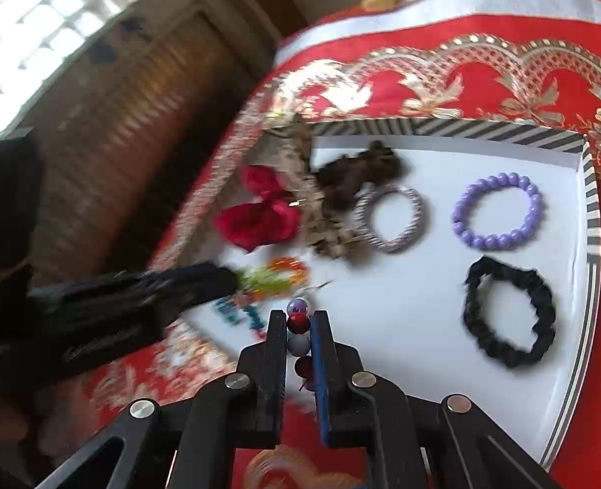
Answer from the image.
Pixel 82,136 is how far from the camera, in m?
It's roughly 0.384 m from the lens.
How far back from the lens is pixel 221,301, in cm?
Somewhere near 25.7 cm.
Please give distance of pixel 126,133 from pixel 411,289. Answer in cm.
The distance is about 50.7 cm.
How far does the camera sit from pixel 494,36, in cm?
About 22.5 cm from the camera.
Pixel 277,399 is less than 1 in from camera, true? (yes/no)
no
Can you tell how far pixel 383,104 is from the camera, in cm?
Estimated at 30.7 cm.
